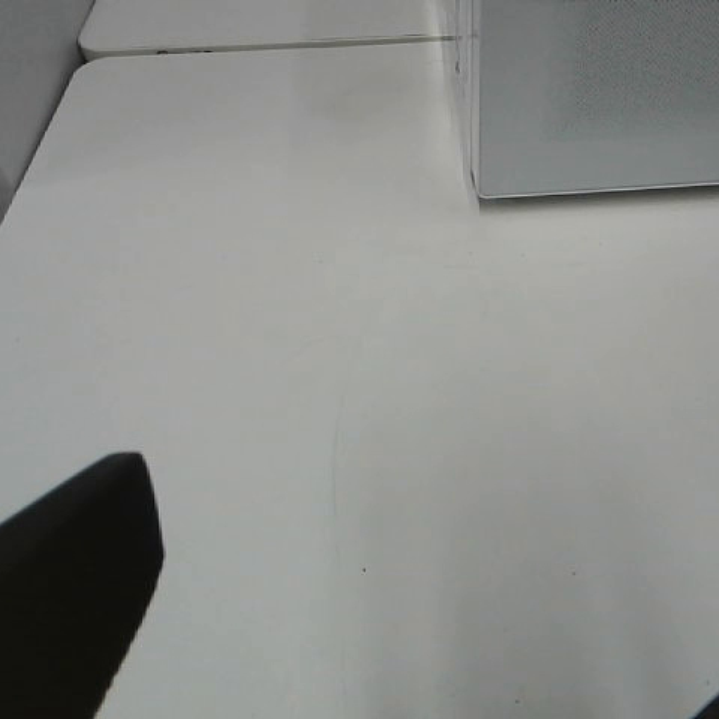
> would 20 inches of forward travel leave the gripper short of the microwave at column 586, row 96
No
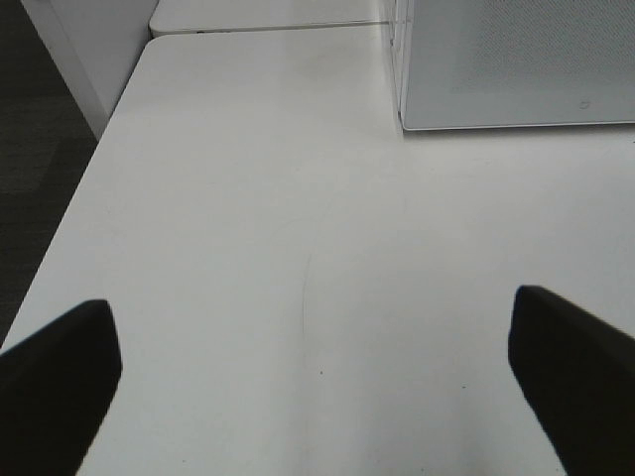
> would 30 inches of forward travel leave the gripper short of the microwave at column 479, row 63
No
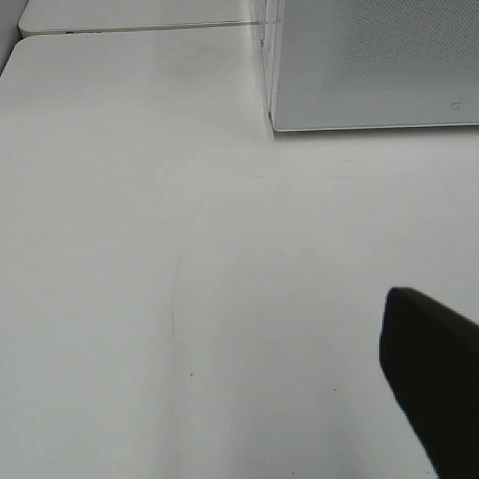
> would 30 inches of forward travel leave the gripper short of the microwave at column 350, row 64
No
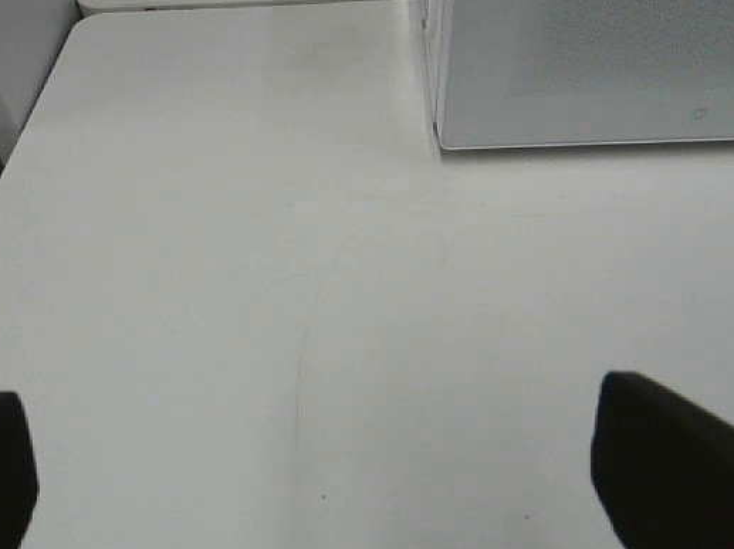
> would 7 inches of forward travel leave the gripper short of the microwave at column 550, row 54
Yes
